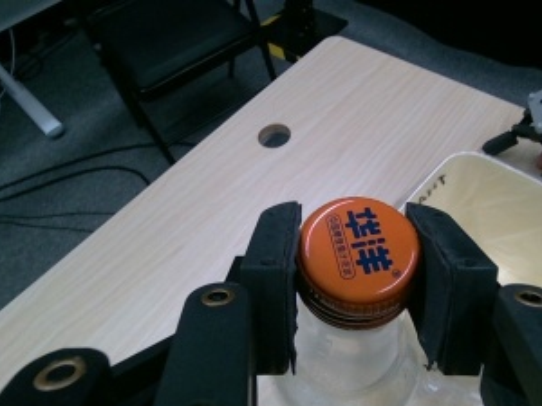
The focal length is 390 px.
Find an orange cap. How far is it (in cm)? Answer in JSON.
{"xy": [358, 255], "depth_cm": 8.8}
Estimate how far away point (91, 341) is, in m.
0.434
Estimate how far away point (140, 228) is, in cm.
51.1
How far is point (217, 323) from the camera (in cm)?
6.4
